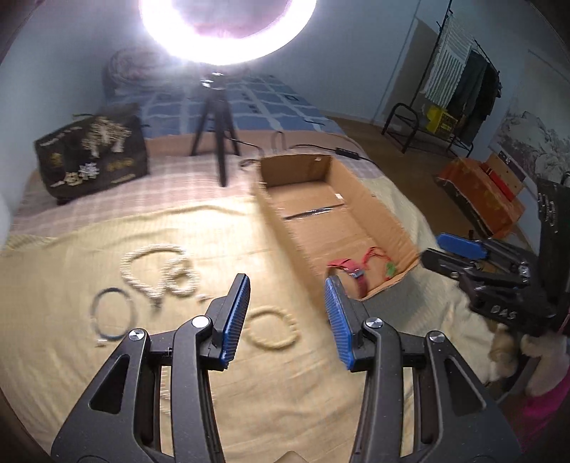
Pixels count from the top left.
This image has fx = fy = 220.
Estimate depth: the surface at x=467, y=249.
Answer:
That's 6.5 inches.
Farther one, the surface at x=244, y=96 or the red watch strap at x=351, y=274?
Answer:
The surface at x=244, y=96 is farther.
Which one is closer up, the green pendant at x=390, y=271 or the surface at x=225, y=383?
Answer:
The surface at x=225, y=383 is the nearer one.
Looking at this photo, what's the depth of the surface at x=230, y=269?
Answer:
Roughly 10.9 inches.
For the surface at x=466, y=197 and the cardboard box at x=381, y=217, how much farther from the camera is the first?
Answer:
The gap is 33.9 inches.
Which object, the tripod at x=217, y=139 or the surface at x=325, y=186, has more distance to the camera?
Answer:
The surface at x=325, y=186 is deeper.
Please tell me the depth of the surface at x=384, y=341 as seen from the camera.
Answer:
That's 2.6 inches.
